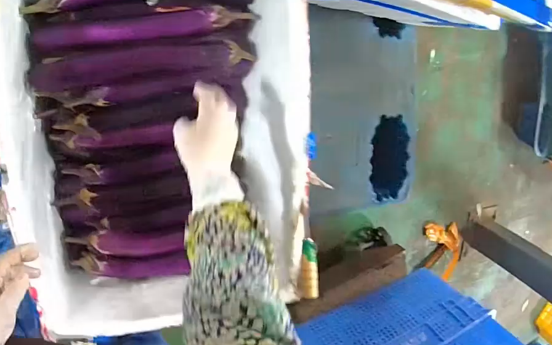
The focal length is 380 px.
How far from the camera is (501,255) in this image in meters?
1.301

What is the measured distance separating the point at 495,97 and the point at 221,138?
1.545 meters

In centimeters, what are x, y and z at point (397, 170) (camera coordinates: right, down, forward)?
(36.3, -1.6, 108.8)

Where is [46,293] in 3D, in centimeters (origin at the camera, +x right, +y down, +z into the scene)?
(-35.5, 18.1, 48.7)

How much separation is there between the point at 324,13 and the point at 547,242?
2307mm

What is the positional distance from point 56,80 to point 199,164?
0.301 meters

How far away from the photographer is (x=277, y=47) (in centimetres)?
55.9

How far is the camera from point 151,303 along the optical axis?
615mm

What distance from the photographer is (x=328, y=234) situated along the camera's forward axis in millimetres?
1222

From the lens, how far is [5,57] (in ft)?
1.278

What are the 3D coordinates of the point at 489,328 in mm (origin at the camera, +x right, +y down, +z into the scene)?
(632, 398, 886)

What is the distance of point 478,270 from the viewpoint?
1.664 meters

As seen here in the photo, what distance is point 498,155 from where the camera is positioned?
59.71 inches

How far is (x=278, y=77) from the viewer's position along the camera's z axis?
0.575 m

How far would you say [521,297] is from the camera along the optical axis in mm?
2232

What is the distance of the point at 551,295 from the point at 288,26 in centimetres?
135.2
